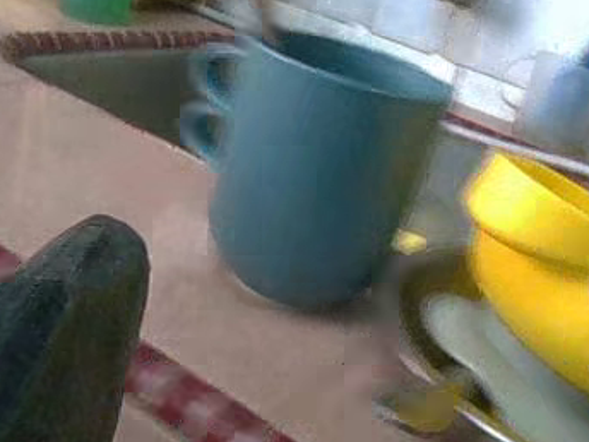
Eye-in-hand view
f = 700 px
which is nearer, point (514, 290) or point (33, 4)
point (514, 290)
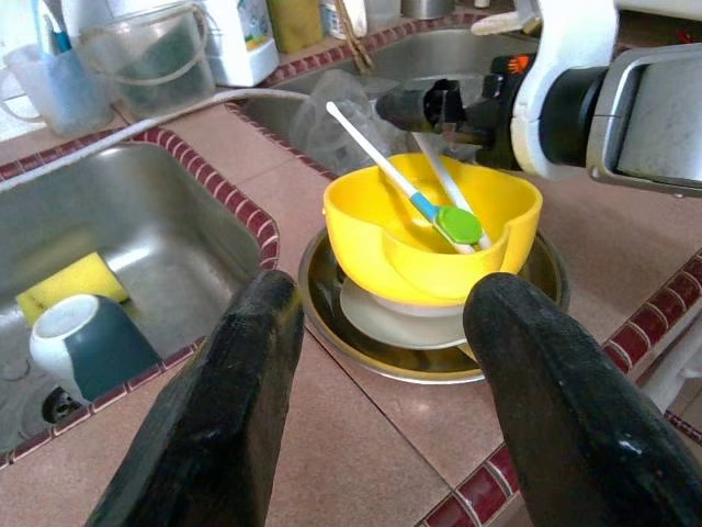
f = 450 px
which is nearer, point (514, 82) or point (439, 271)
point (439, 271)
